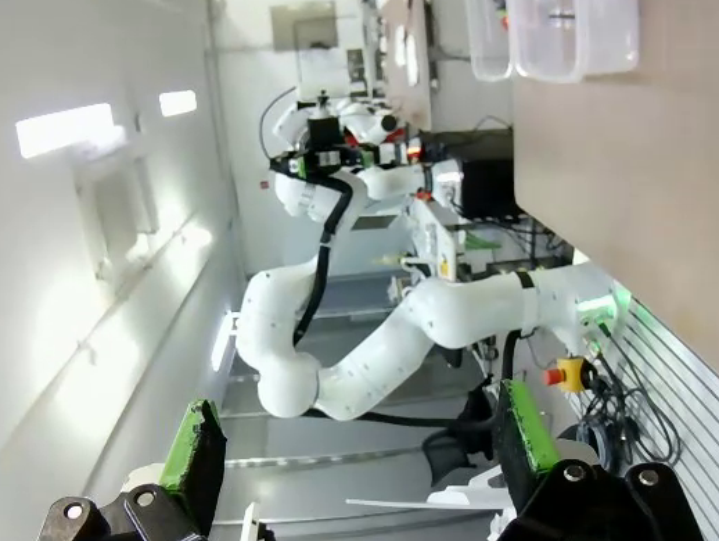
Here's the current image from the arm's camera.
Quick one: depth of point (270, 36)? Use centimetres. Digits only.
437.8
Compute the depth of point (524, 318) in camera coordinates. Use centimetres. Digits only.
90.8
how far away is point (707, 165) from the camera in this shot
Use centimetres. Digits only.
43.5
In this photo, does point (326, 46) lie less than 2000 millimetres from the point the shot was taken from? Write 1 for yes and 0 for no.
0
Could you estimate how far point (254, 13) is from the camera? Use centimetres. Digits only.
428.3
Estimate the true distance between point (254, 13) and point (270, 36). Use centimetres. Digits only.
29.1
